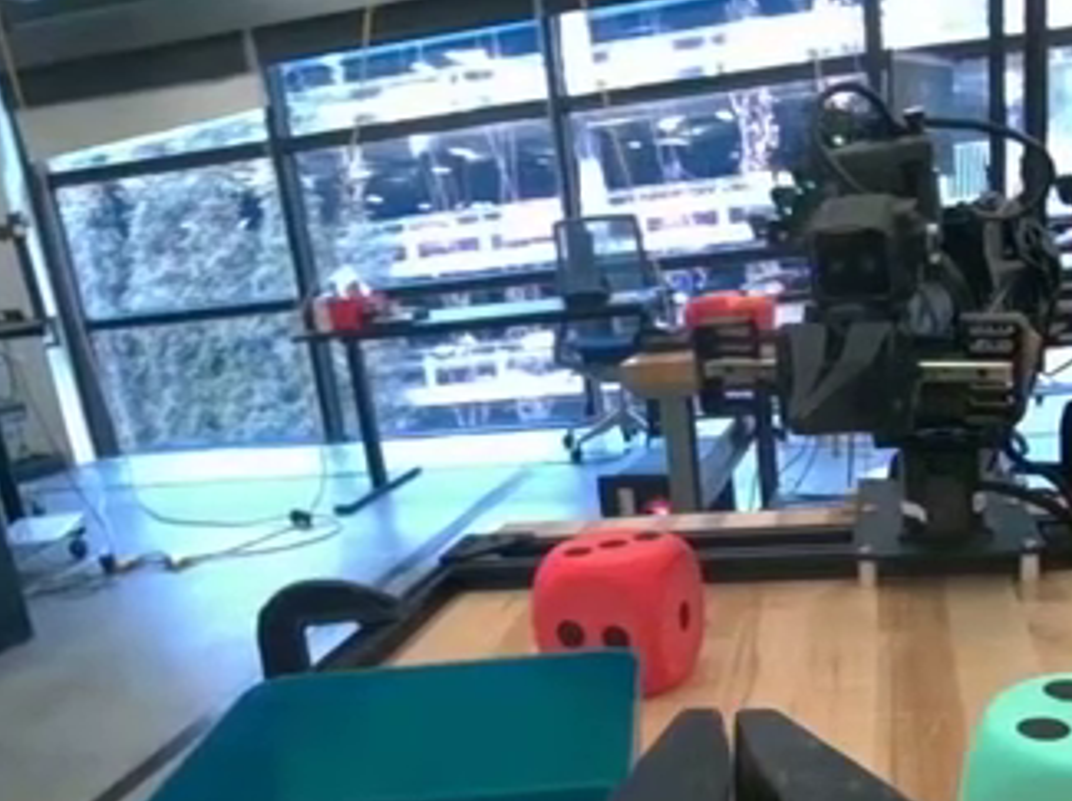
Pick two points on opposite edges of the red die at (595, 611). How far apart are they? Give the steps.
True size ≈ 10.3 cm
Endpoints: (529, 611), (704, 611)
Apparent size = 704 − 529 = 175 px
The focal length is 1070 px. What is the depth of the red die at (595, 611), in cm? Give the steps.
Depth = focal length × true size ÷ apparent size = 1070 × 10.3 ÷ 175 = 63.0 cm
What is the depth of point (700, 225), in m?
4.342
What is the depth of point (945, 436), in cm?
71.4
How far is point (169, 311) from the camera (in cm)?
500.3
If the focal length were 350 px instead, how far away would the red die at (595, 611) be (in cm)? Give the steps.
Depth = focal length × true size ÷ apparent size = 350 × 10.3 ÷ 175 = 20.6 cm
